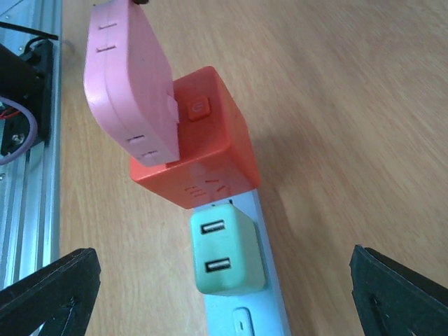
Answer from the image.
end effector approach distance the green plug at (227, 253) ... 1 in
